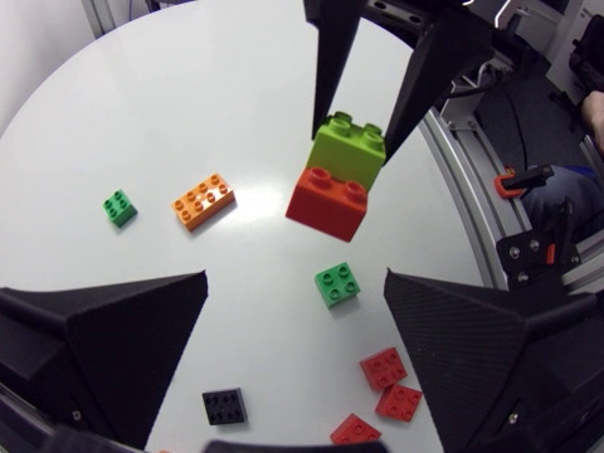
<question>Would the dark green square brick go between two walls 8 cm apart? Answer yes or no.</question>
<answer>yes</answer>
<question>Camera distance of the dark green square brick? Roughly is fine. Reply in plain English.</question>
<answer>Seen from the camera, the dark green square brick lies at a depth of 25 cm.</answer>
